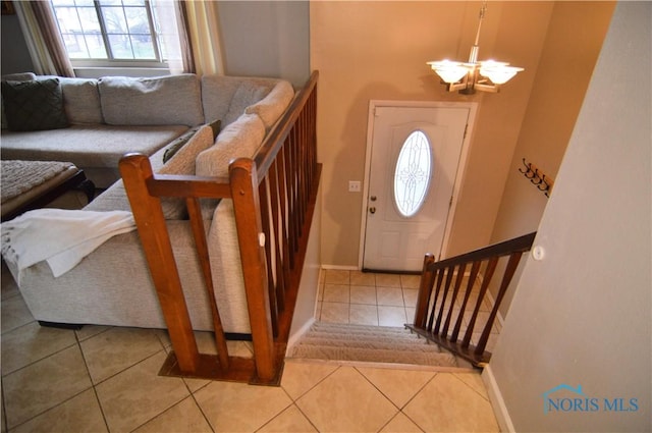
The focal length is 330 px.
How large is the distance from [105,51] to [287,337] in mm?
4215

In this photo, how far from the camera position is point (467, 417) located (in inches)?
56.4

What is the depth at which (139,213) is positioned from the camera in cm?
112

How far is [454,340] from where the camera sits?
2.17m

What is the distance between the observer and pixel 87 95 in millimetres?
3502

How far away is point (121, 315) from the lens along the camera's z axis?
1.67 meters

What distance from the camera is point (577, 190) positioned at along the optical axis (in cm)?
99

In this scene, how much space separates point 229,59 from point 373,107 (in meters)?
1.75

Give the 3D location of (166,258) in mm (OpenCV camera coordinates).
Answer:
(-606, 159, 1242)

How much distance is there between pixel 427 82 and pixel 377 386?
2.59 metres

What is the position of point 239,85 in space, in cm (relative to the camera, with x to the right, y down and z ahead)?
(-88, -134, 333)

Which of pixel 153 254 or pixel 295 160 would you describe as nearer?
pixel 153 254

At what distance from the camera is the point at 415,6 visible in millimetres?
2713

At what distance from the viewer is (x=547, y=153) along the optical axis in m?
2.65

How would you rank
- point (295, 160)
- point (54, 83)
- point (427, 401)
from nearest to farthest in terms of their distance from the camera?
point (427, 401), point (295, 160), point (54, 83)

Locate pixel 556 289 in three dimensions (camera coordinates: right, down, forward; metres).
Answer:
(0.76, 0.24, 1.07)

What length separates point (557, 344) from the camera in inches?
41.8

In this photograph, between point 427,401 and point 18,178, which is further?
point 18,178

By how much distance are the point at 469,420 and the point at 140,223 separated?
5.13ft

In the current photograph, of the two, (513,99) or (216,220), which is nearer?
(216,220)

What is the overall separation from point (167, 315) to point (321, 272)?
2708mm

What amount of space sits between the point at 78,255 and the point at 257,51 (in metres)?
2.89

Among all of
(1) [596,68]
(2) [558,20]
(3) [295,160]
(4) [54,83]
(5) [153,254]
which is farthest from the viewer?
(4) [54,83]
